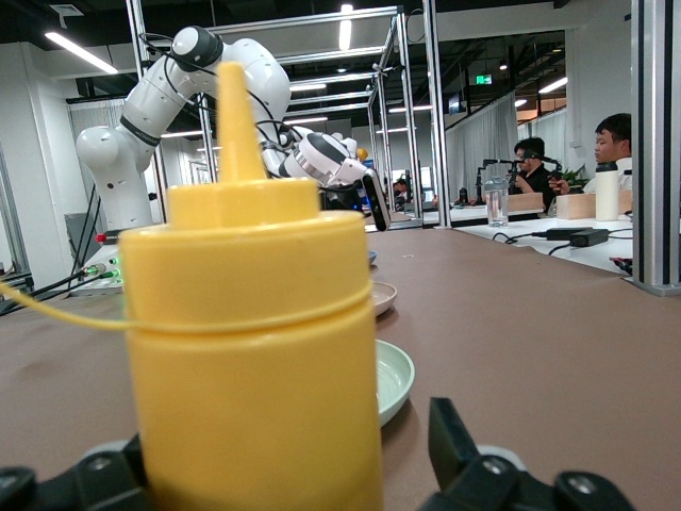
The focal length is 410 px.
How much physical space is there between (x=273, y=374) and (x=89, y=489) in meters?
0.05

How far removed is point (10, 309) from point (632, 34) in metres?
1.25

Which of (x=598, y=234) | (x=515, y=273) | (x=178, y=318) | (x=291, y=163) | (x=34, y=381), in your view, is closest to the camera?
(x=178, y=318)

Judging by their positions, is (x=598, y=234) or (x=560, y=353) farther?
(x=598, y=234)

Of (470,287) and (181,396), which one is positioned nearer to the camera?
(181,396)

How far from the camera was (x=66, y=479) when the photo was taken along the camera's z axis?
10.2 cm

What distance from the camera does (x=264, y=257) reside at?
8.7cm

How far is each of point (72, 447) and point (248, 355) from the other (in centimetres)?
32.5

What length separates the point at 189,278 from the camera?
0.281 ft

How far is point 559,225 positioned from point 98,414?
1500mm

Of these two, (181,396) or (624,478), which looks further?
(624,478)

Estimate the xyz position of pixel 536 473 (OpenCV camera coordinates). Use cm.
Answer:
(11.3, 12.6, 23.8)

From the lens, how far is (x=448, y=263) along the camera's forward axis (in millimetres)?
916

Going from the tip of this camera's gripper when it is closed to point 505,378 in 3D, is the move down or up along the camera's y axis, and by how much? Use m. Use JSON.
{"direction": "down", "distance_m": 0.046}

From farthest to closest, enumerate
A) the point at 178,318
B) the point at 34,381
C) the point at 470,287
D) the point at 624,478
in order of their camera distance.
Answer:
the point at 470,287 > the point at 34,381 > the point at 624,478 > the point at 178,318

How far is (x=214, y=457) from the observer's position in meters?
0.09

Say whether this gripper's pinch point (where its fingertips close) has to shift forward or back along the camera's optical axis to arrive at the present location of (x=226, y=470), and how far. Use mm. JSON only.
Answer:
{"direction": "back", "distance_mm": 71}

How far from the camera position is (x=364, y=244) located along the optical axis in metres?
0.11

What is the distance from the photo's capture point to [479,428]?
28.8 cm

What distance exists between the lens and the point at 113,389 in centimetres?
42.3

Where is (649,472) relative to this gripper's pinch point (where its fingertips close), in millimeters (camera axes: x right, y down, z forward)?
(183, 61, 66)

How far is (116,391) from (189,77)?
70.5 centimetres

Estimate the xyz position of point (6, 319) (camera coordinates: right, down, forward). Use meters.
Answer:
(-0.673, 0.125, 0.816)

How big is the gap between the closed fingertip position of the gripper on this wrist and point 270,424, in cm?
7.5

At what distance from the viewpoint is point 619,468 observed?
235mm

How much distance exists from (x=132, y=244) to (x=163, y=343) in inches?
0.89

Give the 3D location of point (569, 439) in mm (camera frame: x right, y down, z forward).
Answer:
(148, 119, 266)
